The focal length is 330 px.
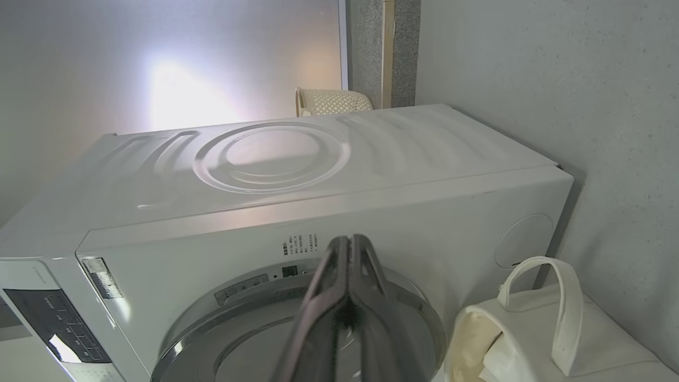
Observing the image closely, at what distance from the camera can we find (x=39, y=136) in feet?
3.56

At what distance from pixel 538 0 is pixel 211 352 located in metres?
0.82

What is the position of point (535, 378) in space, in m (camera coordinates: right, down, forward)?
(0.235, 0.225, 0.378)

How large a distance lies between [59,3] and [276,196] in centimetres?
105.2

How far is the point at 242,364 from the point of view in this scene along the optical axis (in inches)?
22.46

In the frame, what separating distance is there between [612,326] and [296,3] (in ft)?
4.05

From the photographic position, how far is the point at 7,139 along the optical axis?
1061mm

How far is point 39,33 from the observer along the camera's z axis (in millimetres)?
980

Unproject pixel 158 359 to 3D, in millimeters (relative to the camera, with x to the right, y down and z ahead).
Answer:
(-257, 239, 465)

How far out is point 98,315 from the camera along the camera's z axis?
432mm

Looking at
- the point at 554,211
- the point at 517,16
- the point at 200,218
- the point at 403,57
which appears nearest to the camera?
the point at 200,218

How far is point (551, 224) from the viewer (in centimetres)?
54.3

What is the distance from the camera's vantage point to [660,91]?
39.8 cm

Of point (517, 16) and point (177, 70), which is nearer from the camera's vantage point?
point (517, 16)

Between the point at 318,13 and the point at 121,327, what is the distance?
112.7cm

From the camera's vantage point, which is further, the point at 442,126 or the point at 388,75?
the point at 388,75

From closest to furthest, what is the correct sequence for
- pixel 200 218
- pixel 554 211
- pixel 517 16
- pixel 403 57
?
pixel 200 218
pixel 554 211
pixel 517 16
pixel 403 57

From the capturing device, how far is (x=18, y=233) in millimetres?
415

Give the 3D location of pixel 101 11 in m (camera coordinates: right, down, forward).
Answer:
(-0.727, -0.548, 1.007)

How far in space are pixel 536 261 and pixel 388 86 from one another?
80.2 centimetres

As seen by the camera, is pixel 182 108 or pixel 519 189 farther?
pixel 182 108

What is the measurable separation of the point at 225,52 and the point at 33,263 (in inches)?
37.96

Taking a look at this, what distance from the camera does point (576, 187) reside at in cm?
54.1
